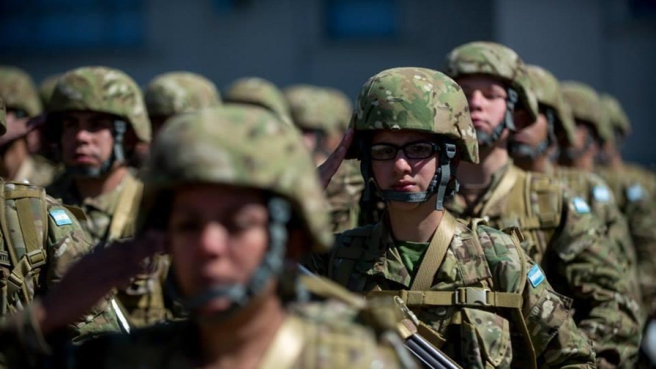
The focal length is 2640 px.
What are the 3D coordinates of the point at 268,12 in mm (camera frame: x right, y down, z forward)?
(-871, -2521, 38719)

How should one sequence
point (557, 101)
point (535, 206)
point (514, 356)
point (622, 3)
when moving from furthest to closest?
point (622, 3), point (557, 101), point (535, 206), point (514, 356)

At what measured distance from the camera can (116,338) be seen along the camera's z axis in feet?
26.6

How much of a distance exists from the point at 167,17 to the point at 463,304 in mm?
28085

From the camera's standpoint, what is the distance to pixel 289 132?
25.9 ft

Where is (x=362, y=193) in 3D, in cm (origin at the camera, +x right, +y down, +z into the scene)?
(20, 5, 1566)

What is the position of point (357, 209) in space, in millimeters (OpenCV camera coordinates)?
(166, 143, 14984)

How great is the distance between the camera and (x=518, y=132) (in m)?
17.0

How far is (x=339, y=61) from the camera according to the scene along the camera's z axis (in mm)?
38875

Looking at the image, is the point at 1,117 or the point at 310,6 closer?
the point at 1,117

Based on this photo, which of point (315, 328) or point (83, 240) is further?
point (83, 240)

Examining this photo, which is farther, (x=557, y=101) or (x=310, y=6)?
(x=310, y=6)

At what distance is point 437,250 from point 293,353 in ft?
13.9

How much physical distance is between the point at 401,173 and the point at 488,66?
11.4 feet

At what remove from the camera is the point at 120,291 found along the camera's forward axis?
16.4 m

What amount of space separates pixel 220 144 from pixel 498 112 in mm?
7591

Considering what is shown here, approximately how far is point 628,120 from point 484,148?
20.3 m

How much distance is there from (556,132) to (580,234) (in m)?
5.30

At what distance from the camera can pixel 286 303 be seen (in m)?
8.05

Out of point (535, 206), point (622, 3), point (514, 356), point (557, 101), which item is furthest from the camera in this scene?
point (622, 3)

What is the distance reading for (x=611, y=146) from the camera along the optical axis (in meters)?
27.0

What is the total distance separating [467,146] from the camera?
12.5 m

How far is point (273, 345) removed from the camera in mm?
7727
